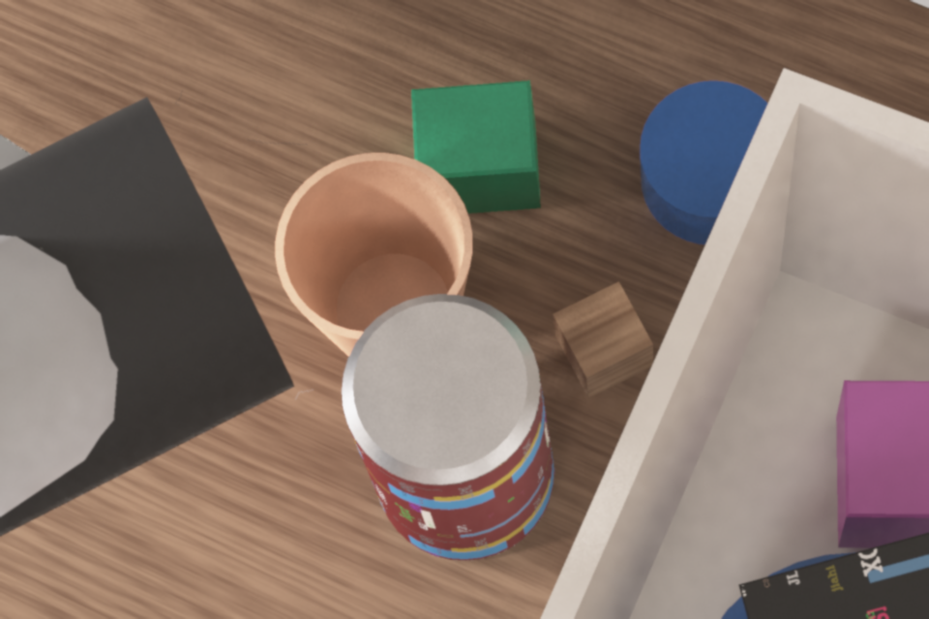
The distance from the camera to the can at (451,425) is 898 mm.
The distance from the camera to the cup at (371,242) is 1032 mm.
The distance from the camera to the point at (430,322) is 910 mm.
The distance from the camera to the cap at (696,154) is 1018 mm.
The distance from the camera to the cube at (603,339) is 1002 mm.
